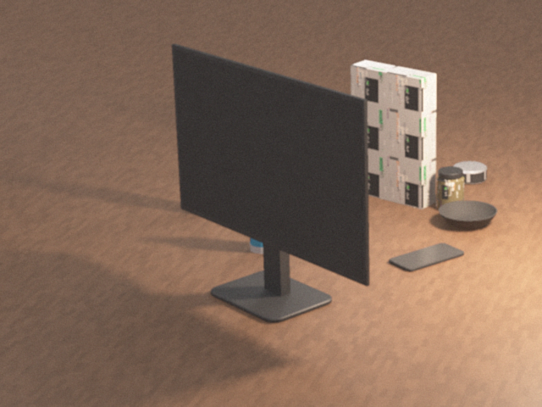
Calculate the distance from the can at (472, 172) to the bowl at (467, 214). A rough figure will do. Don't use digits.
Answer: Twenty-two centimetres.
Range to the can at (472, 172)? A rough figure will do. Don't use digits.
Answer: Three hundred eighty-six centimetres.
Find the depth of the monitor at (273, 175). A rough figure will do. Don't use digits.
Answer: Three hundred fifteen centimetres.
Guess how far the phone at (426, 257) is from the lens. A rough figure will do. Don't use digits.
Answer: Three hundred forty-three centimetres.
